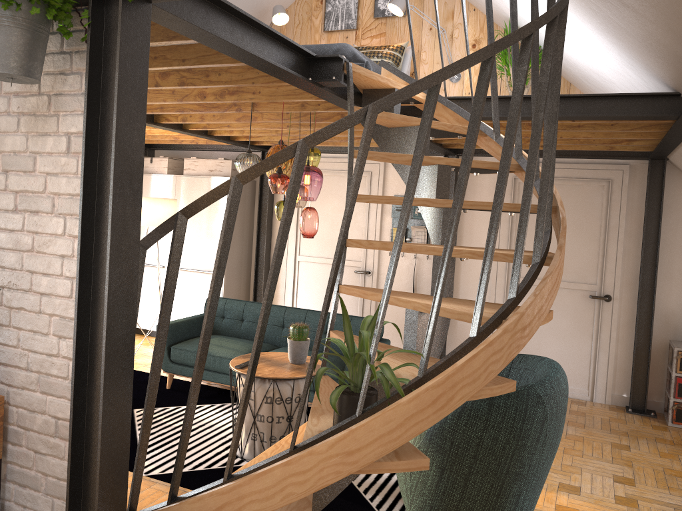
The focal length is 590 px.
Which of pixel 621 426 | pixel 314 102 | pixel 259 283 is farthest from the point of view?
pixel 259 283

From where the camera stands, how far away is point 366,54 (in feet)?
19.7

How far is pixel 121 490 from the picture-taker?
197cm

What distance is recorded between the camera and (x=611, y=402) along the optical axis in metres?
5.67

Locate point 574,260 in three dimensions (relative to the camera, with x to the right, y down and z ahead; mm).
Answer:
(2292, 295, 5794)

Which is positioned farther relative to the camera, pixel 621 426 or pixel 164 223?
pixel 621 426

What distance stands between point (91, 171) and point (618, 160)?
5.10 meters

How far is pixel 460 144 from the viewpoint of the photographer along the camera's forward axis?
18.8 ft

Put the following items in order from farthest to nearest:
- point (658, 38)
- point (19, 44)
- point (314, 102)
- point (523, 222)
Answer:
1. point (314, 102)
2. point (658, 38)
3. point (523, 222)
4. point (19, 44)

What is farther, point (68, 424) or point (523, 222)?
point (523, 222)

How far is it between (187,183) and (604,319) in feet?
15.6

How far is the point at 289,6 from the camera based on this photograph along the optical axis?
6997 millimetres

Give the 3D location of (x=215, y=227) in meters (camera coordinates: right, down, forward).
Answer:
(-1.45, -0.04, 6.80)

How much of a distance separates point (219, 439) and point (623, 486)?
2.77m

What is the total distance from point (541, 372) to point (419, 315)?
3.40ft

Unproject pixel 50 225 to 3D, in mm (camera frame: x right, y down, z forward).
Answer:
(-1022, -16, 2078)

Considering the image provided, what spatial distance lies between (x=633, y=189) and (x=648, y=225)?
1.22 feet

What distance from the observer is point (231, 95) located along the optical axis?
388cm

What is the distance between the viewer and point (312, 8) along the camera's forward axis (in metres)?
6.87

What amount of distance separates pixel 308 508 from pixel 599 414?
4.14 metres

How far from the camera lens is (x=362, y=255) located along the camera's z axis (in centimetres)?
667

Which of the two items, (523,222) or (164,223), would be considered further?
(523,222)

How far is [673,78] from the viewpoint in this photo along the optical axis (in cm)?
323
